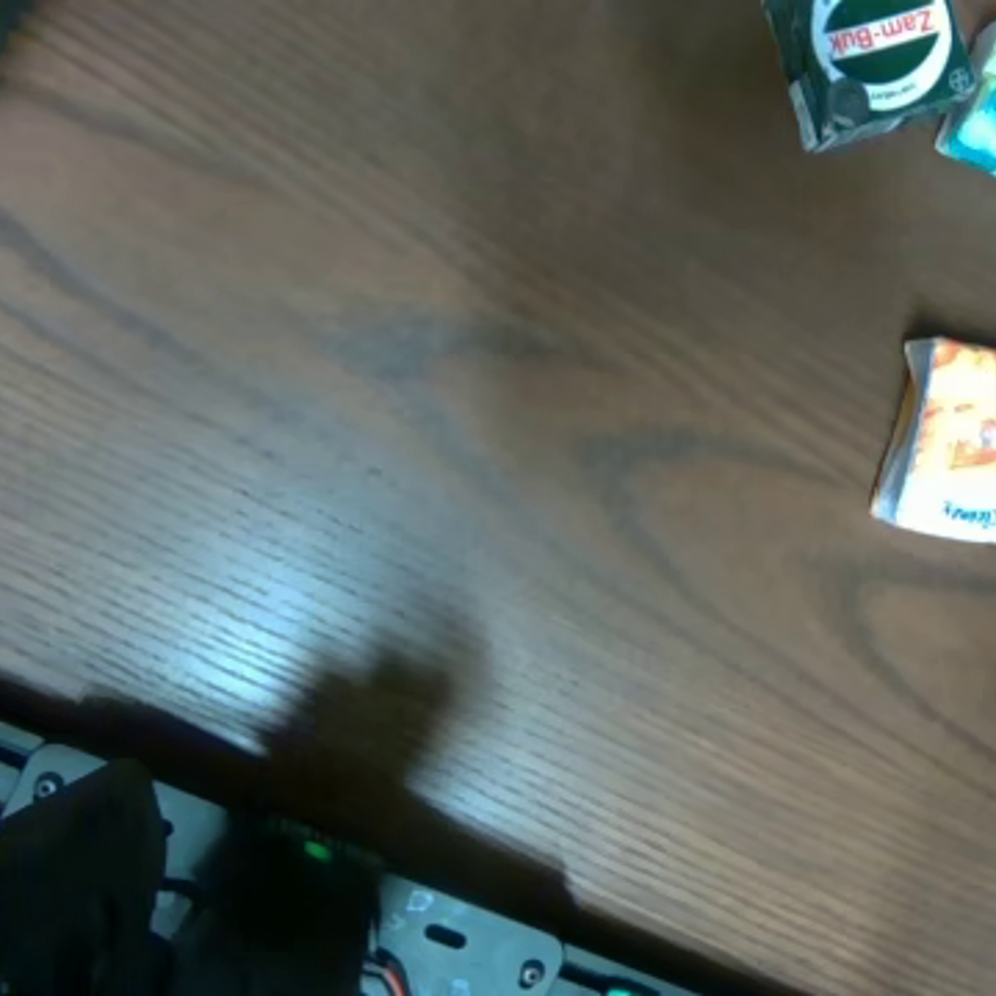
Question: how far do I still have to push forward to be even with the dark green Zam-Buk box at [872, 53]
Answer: Looks like 11.7 in.

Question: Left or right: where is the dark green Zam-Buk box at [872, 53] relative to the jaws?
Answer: Easy: right.

